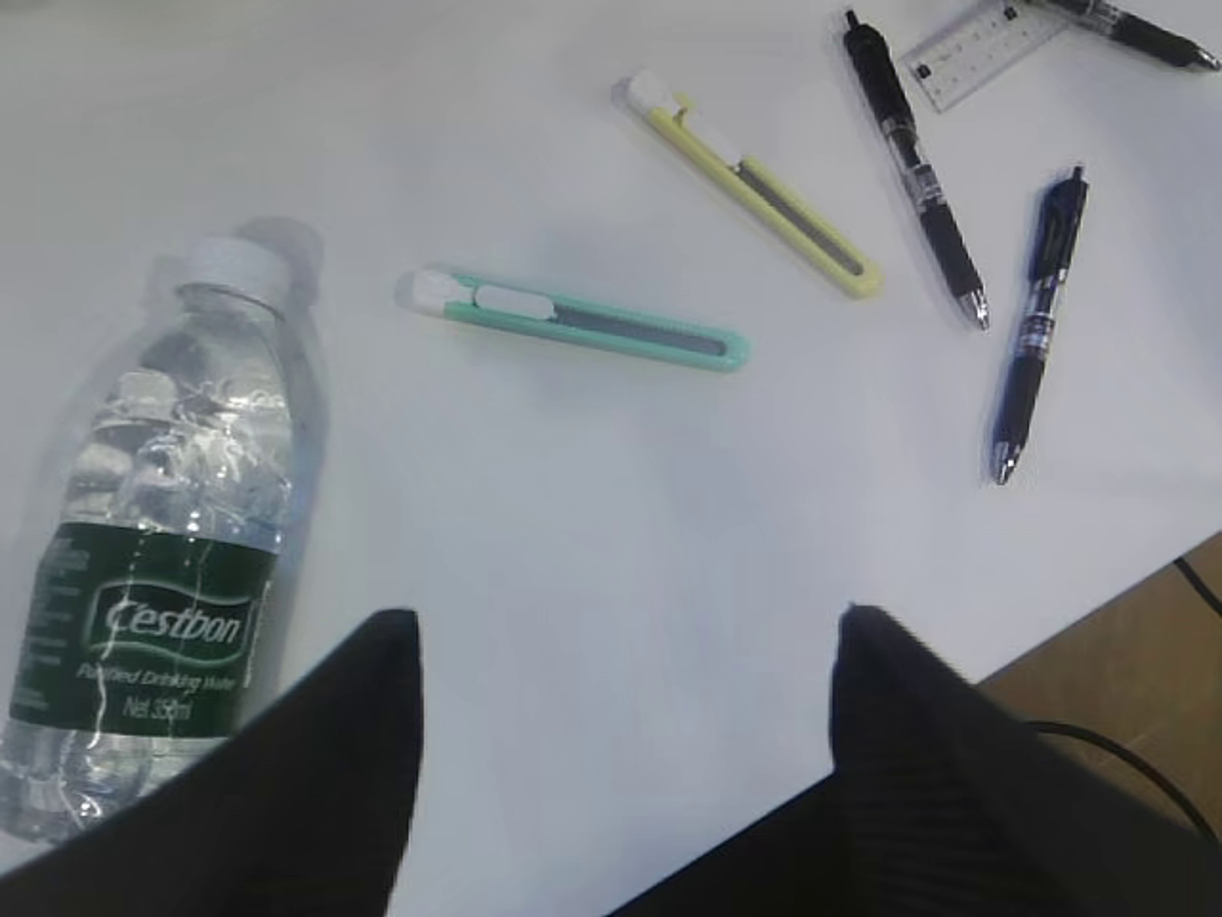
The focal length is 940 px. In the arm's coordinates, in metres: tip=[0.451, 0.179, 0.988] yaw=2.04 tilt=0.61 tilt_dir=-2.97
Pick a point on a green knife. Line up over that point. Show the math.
Green knife: at (575, 318)
Going straight down, the gripper lands at: (500, 643)
Gap right in the picture ≈ 0.023 m
Gap up in the picture ≈ 0.117 m
Picture right, in the arm's axes = (cos(yaw), sin(yaw)) = (cos(2.04), sin(2.04)) = (-0.452, 0.892)
Picture up, in the arm's axes = (-sin(yaw), cos(yaw)) = (-0.892, -0.452)
Move = gap right · picture right + gap up · picture up = 0.023 · (-0.452, 0.892) + 0.117 · (-0.892, -0.452) = (-0.115, -0.032) m
Goal = tip + move = (0.451, 0.179) + (-0.115, -0.032) = (0.336, 0.147) m
Length of the move = √((-0.115)² + (-0.032)²) = 0.119 m
Lined up before the move (within 0.02 m)? 0.119 ≥ 0.02, so no
